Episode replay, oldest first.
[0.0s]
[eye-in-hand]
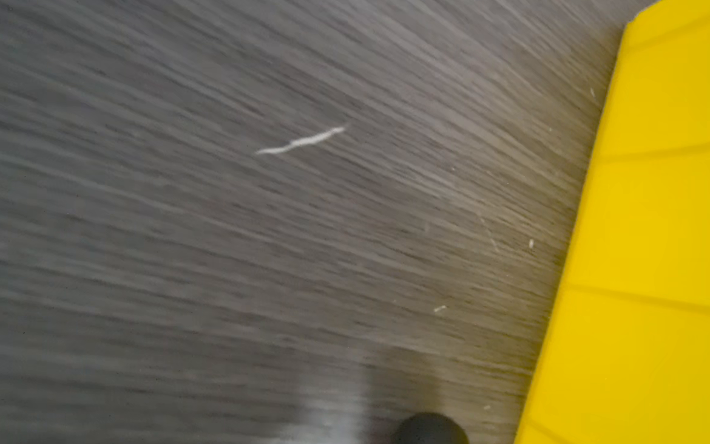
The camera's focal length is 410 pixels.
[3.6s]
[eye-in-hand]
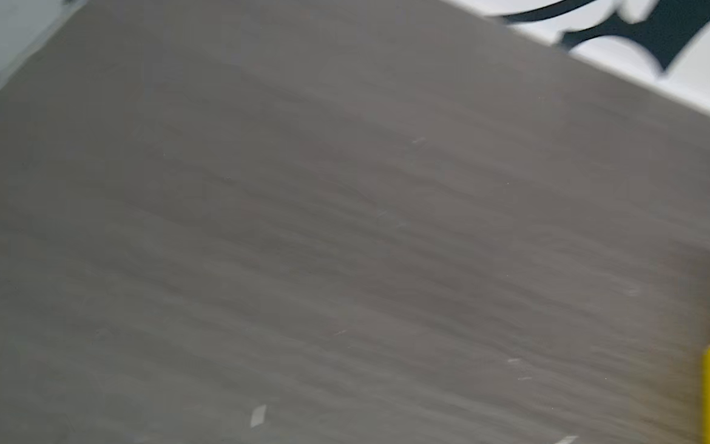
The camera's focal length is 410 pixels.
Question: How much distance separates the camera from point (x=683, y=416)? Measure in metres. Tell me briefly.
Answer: Close to 0.244 m.

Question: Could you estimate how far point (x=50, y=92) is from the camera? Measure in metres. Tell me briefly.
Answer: Looks like 0.361 m.

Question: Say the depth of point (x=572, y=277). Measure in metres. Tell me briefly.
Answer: Around 0.295 m.

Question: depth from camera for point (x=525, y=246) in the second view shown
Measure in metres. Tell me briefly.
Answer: Around 0.308 m.

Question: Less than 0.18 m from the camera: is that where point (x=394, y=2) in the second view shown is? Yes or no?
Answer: no

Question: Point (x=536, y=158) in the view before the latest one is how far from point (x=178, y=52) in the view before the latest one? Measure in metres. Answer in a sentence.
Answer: I get 0.109 m.

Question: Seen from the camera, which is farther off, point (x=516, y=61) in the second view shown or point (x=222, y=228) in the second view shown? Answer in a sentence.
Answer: It would be point (x=516, y=61) in the second view shown.

